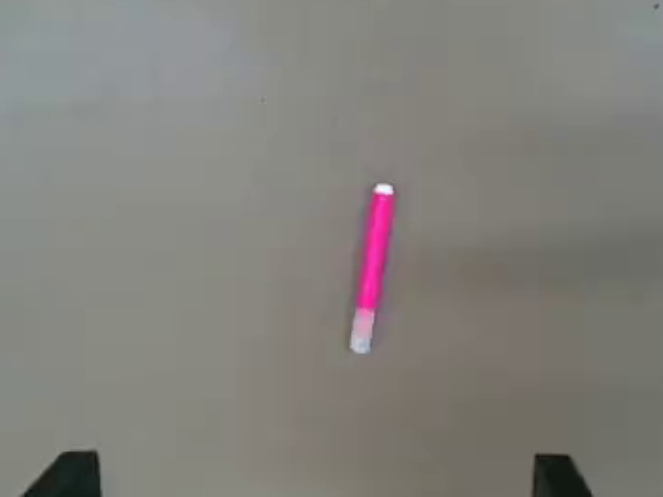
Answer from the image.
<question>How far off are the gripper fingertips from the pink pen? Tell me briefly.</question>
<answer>15.9 inches in a straight line.</answer>
